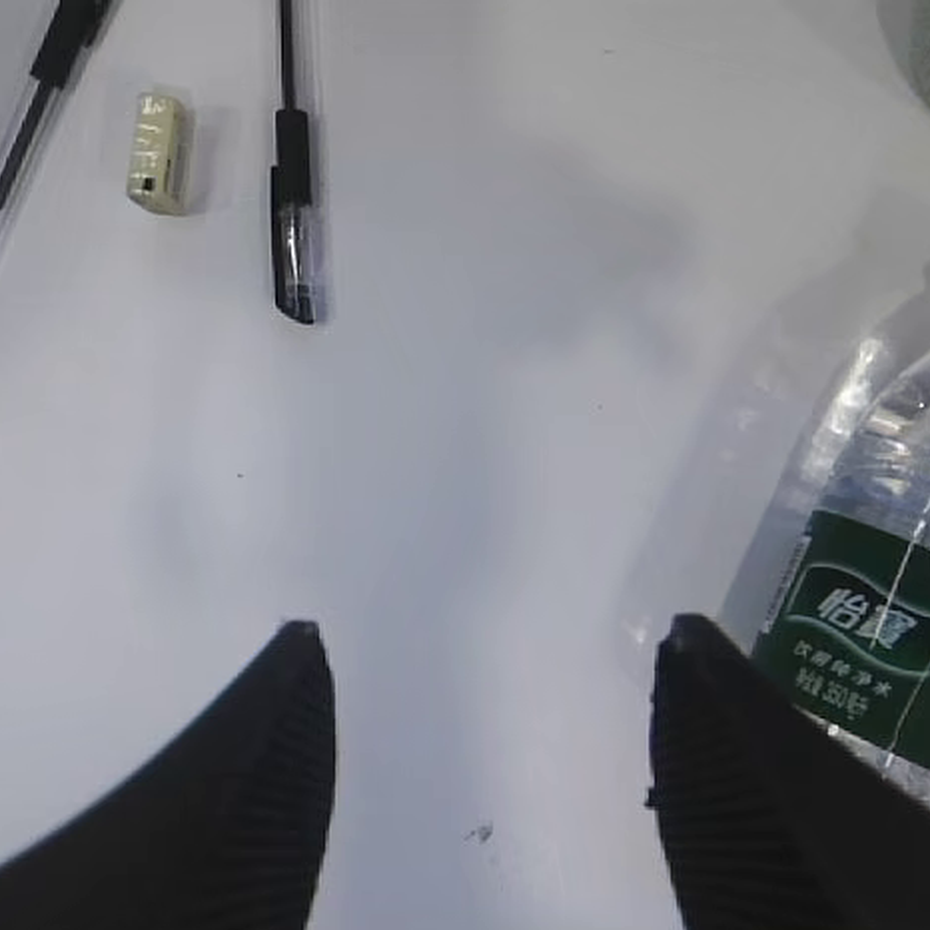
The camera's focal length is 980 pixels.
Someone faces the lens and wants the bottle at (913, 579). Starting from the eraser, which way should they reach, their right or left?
left
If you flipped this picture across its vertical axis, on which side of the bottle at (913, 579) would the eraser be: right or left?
right
